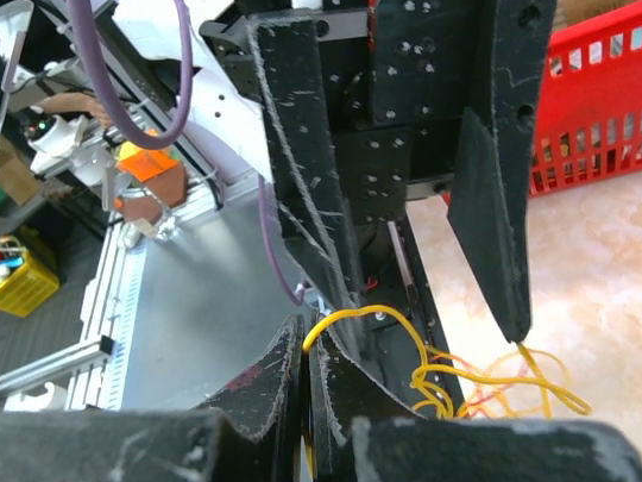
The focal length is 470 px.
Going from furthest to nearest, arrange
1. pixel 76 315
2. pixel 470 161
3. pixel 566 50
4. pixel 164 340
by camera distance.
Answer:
1. pixel 76 315
2. pixel 164 340
3. pixel 566 50
4. pixel 470 161

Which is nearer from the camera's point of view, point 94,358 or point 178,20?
point 178,20

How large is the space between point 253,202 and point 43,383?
0.48 meters

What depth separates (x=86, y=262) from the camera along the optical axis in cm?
248.3

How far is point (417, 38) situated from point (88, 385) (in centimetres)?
77.2

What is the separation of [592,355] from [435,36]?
40.4 centimetres

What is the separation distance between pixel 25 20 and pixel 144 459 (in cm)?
72.9

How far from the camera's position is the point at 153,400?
0.66m

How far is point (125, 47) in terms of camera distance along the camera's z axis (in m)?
0.45

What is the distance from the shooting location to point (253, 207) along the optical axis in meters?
0.81

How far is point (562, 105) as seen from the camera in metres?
0.45

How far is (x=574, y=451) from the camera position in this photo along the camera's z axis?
3.2 cm

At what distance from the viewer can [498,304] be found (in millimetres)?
174

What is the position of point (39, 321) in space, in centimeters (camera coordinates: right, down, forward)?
(-145.6, 41.9, 237.1)

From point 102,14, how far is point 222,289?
417 millimetres

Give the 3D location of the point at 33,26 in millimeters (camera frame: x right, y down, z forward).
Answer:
(-404, -301, 658)

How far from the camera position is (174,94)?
0.50 m

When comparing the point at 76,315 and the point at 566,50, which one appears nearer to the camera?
the point at 566,50

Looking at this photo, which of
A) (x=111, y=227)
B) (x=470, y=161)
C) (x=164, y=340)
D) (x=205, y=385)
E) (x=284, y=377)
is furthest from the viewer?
(x=111, y=227)

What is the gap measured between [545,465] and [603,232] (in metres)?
0.57

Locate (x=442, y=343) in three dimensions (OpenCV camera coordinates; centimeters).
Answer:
(14.1, 11.9, 53.6)

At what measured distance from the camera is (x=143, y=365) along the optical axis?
713 mm

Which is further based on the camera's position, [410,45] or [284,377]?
[410,45]
